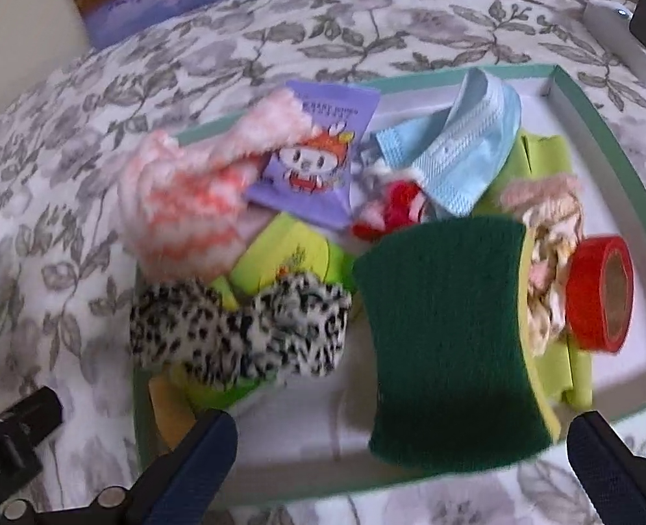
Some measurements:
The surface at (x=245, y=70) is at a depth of 33.2 cm.
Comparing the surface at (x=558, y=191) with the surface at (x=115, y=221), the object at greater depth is the surface at (x=115, y=221).
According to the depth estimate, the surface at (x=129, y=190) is 22.1 cm from the camera.
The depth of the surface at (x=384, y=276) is 15.5 cm.
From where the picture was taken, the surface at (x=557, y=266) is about 15.6 cm away.
